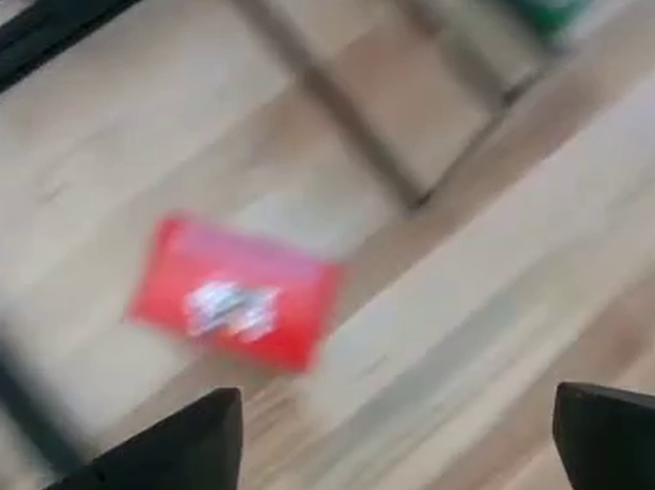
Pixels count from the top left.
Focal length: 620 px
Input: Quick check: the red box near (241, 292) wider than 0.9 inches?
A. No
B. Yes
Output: B
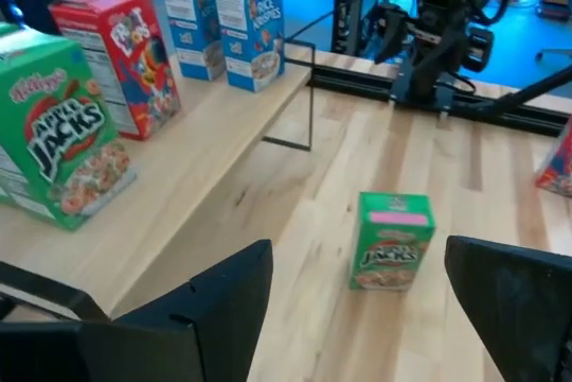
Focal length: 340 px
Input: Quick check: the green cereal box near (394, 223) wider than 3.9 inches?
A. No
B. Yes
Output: A
